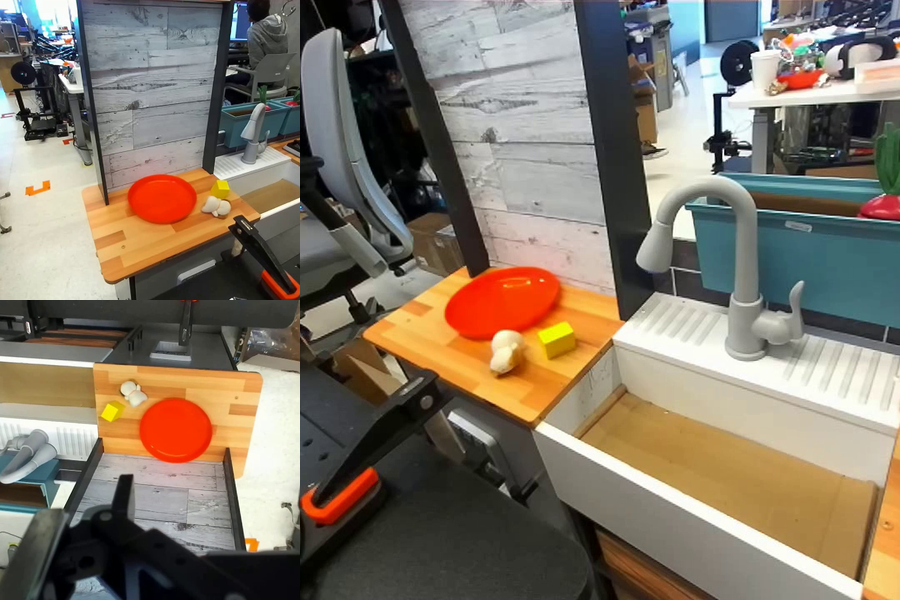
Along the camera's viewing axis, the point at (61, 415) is eighty-four centimetres out.
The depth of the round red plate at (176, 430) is seventy-seven centimetres.
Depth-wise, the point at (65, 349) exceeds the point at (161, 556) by seventy-four centimetres.
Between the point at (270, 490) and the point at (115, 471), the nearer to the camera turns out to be the point at (115, 471).
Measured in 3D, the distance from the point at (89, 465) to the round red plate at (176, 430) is twenty-three centimetres.
